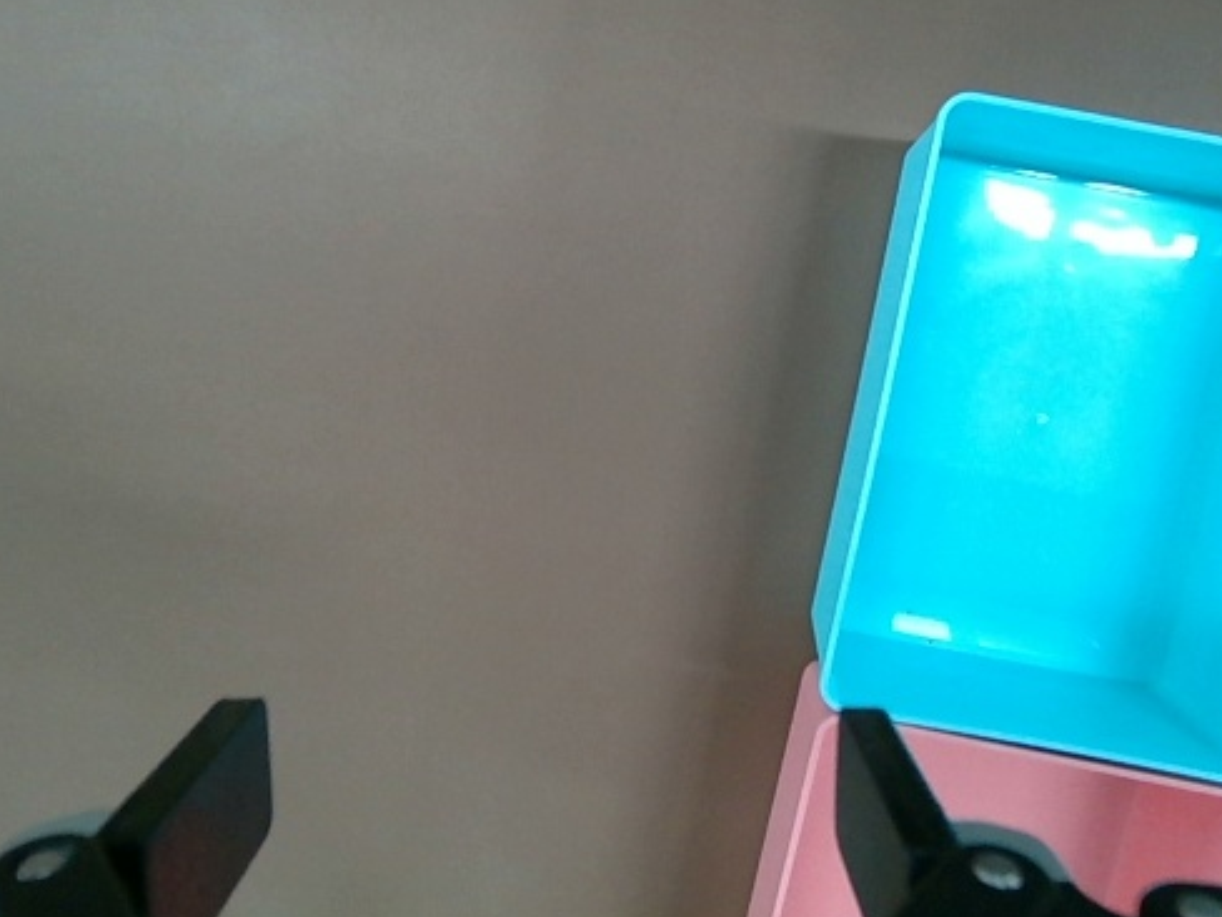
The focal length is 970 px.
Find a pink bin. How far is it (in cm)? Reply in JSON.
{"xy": [1128, 833], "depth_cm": 60.3}
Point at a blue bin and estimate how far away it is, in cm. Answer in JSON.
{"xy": [1133, 326], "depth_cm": 57.8}
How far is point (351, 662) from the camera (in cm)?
61.4
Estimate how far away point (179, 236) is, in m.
0.59
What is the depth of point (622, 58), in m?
0.57
